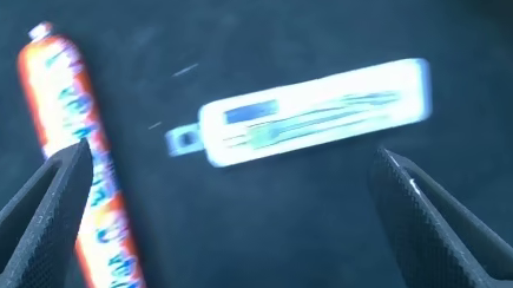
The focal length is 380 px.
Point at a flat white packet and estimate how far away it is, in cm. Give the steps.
Position in the image: (310, 110)
Edges: (199, 138), (430, 85)
Span in the image = √((430 − 199)² + (138 − 85)²) = 237 px
True span ≈ 14.1 cm
Depth = focal length × true span / span in the image = 380 × 14.1 / 237 = 22.6 cm
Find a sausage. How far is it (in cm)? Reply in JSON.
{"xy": [105, 217], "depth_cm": 20.3}
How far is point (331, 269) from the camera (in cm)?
24.7
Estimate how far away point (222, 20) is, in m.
0.209
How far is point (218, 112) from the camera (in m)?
0.216
